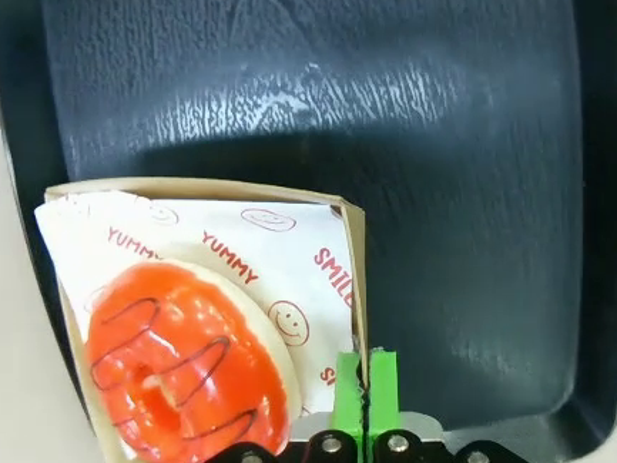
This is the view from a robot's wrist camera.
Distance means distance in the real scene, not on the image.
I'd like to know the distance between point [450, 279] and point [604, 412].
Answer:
115 millimeters
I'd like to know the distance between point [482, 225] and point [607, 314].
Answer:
79 millimeters
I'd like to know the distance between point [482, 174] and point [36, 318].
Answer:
255 millimeters
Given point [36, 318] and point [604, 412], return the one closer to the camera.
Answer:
point [604, 412]
